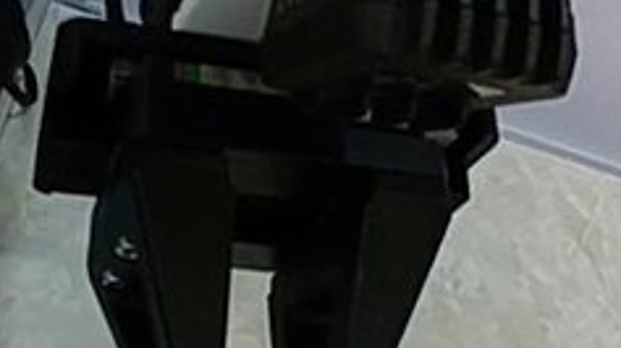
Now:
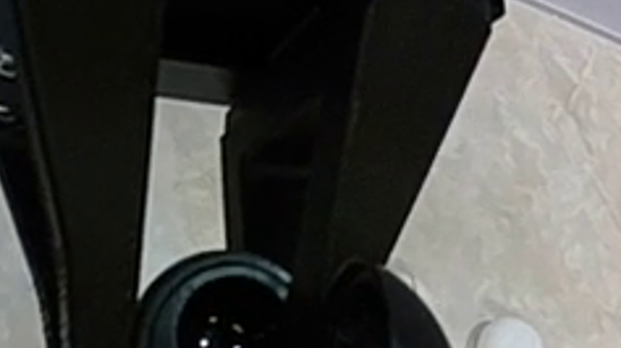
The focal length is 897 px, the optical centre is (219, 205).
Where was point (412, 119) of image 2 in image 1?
[395, 286]
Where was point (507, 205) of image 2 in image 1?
[526, 337]
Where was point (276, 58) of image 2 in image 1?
[303, 241]
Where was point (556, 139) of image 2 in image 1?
[571, 274]
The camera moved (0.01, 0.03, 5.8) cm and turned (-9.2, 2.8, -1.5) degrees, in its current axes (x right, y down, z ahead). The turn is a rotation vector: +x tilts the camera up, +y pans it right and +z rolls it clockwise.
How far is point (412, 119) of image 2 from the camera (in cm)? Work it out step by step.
Match in image 1: (395, 286)
Lens distortion: small
Corrected for the turn = (395, 286) rotated by (9.2, -2.8, 1.5) degrees = (349, 146)
Parallax in x = 349 − 412 = -63 px
Pixels from centre = 349 − 219 = 130 px
Depth = (focal length × move right − pixels from centre × move ahead) / parallax = (897 × 0.01 − 130 × 5.8) / (-63) = (8.97 − 754) / (-63) = -745.03 / (-63) = 11.8 cm
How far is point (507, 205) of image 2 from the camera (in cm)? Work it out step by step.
Match in image 1: (526, 337)
Lens distortion: too large to triangulate
Depth ≈ 51.3 cm
